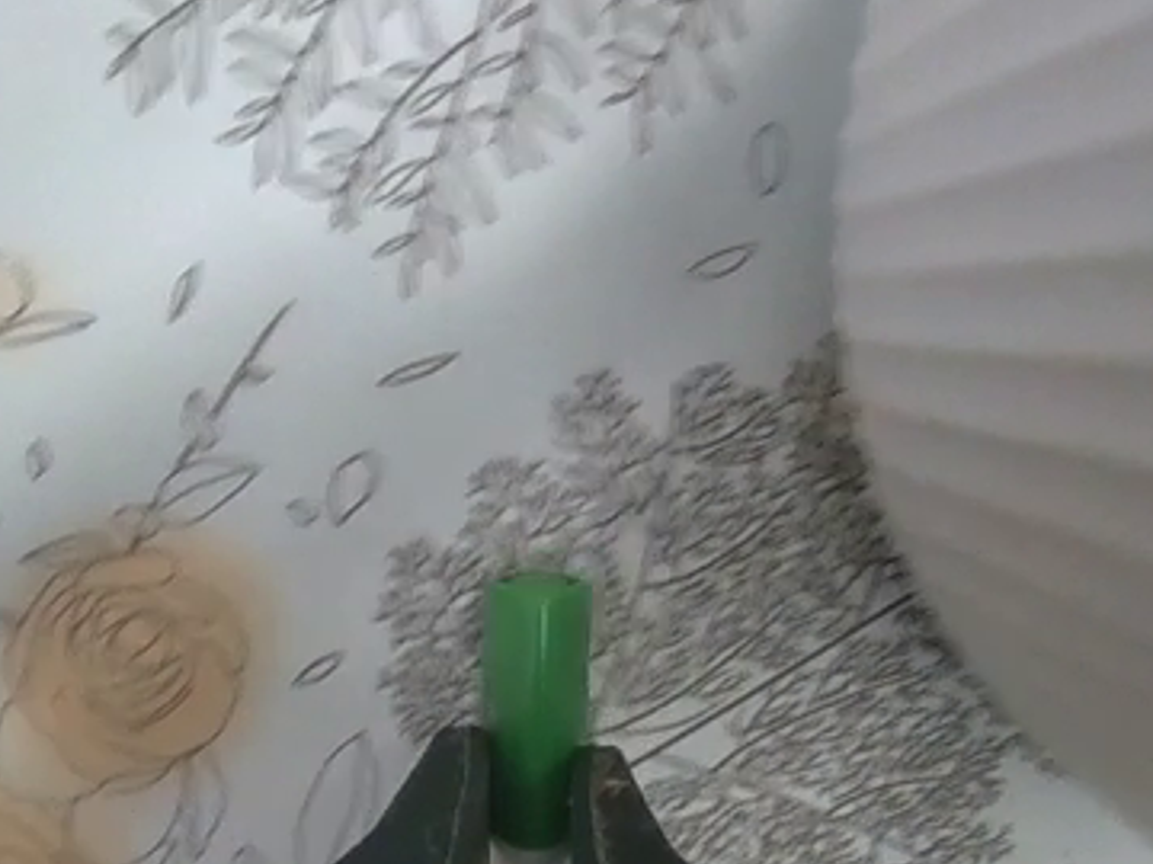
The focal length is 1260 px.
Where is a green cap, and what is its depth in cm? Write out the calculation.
Pixel: (542, 612)
Endpoints: (538, 574), (538, 846)
Apparent span = 846 - 574 = 272 px
Real span ≈ 3.1 cm
Depth = focal length * real span / apparent span = 1260 * 3.1 / 272 = 14.4 cm
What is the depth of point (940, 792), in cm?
16.0
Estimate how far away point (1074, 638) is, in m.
0.095
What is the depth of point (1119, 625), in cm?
8.6
